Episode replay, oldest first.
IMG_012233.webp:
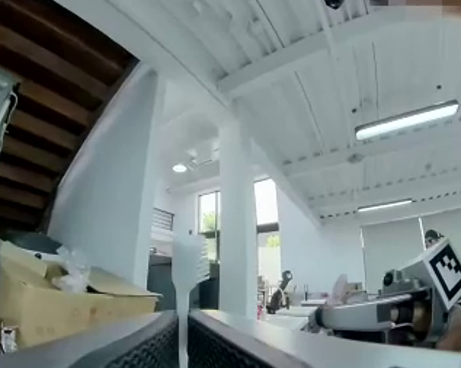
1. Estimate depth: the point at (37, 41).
~1.08 m
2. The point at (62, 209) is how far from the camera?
~1.82 m
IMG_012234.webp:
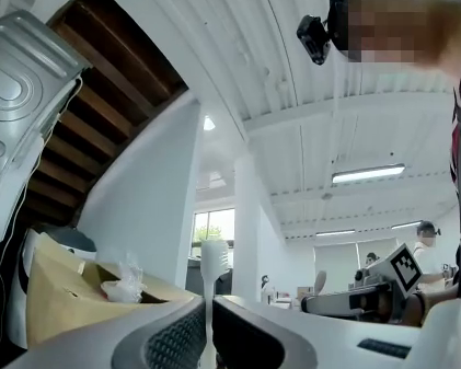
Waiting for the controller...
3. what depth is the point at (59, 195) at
~1.30 m
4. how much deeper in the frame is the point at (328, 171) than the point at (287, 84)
~0.82 m
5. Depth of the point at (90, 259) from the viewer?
~0.86 m
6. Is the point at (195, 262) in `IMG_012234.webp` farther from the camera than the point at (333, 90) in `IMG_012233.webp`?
No
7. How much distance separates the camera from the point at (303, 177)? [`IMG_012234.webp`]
~3.01 m
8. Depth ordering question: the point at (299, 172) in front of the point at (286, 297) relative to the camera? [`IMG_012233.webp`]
No
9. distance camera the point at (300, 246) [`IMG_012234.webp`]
~5.57 m
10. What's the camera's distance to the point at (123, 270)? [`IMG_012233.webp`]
~1.05 m
